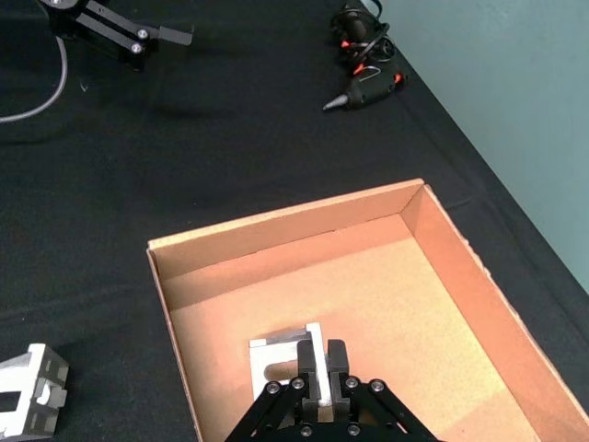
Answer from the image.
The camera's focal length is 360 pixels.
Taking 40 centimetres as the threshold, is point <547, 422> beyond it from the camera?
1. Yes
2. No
2
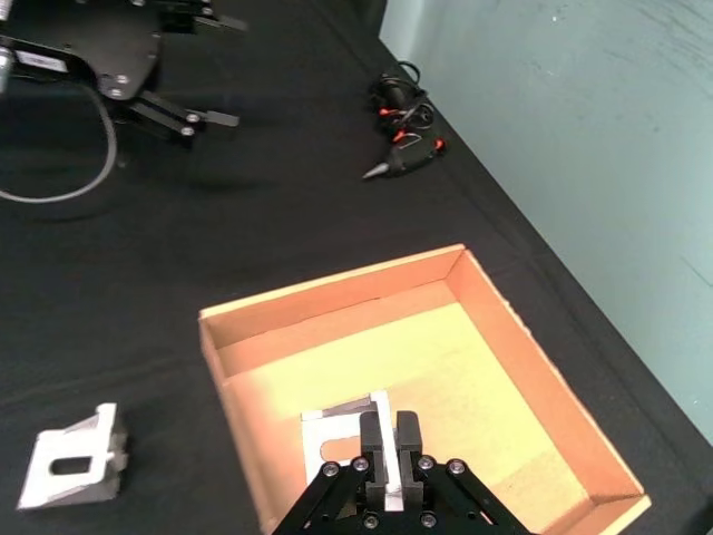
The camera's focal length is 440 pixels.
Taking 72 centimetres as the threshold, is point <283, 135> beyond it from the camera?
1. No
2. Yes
1
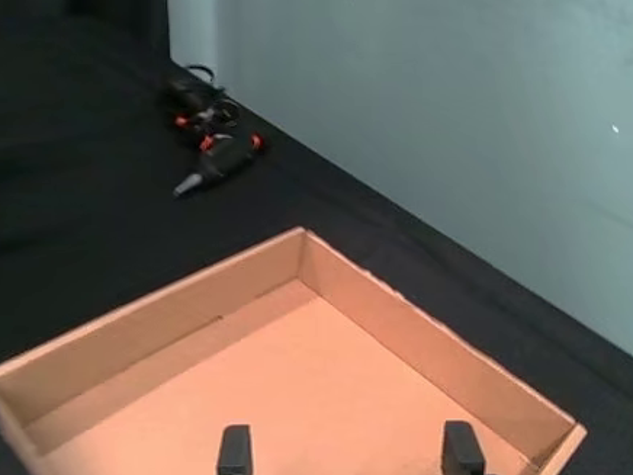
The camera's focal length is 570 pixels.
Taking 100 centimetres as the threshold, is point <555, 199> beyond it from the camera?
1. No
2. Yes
1
